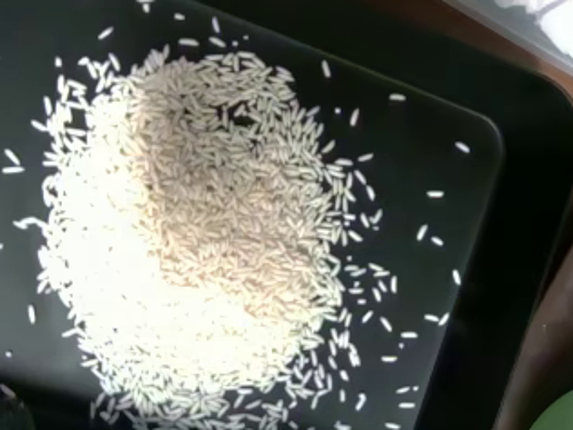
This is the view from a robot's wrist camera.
### please estimate depth for the spot at (456, 376)
[centimetres]
24.1 centimeters.

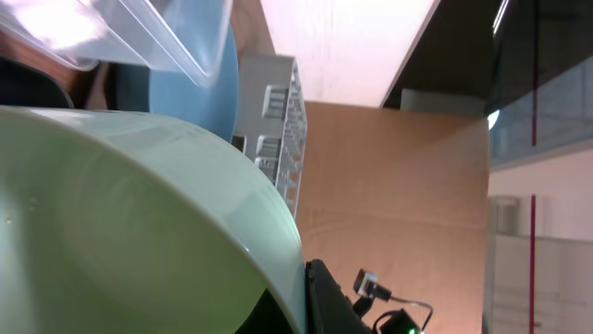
### please estimate depth for the spot at (524, 306)
[centimetres]
272.4 centimeters.

